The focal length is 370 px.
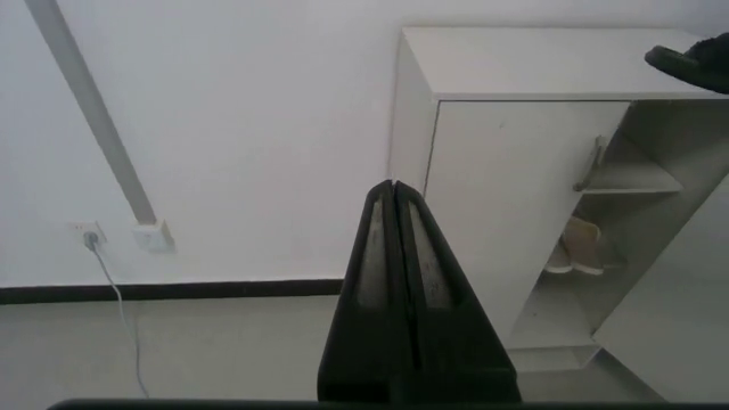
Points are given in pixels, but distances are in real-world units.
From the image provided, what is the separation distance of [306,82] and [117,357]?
91.2 cm

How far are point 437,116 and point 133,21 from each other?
56.9 cm

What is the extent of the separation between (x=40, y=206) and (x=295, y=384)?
76.9cm

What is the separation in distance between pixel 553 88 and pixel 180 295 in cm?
111.7

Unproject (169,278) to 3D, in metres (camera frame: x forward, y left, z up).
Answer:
(1.090, 0.568, -0.202)

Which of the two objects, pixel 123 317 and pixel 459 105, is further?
pixel 123 317

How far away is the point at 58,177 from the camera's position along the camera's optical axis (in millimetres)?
849

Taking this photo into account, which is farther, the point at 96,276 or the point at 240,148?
the point at 96,276

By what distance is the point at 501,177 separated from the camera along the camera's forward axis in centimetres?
53.5

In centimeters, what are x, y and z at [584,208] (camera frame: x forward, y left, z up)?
(96.5, -57.7, 0.2)

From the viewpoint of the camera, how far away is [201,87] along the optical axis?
72.6cm

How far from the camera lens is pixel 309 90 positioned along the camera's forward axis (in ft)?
2.442

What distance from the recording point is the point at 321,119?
2.578 feet

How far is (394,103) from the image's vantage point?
0.750 metres

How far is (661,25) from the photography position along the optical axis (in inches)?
28.07

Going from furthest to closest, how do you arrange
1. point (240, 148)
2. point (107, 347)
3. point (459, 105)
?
point (107, 347) > point (240, 148) > point (459, 105)

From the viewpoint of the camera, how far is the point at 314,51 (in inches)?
27.49
